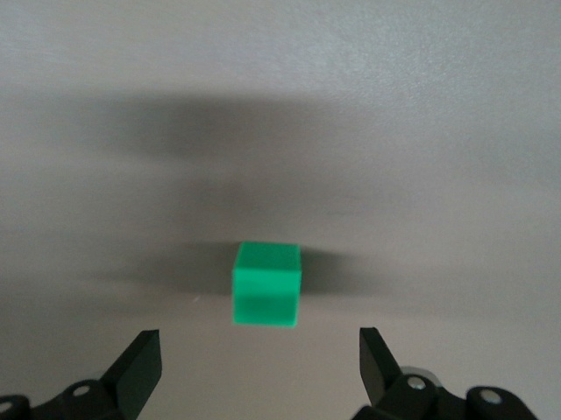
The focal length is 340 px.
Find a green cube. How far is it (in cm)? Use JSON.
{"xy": [267, 269], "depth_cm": 18.5}
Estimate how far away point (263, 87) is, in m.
0.179
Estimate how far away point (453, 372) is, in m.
0.239
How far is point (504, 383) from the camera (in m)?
0.242
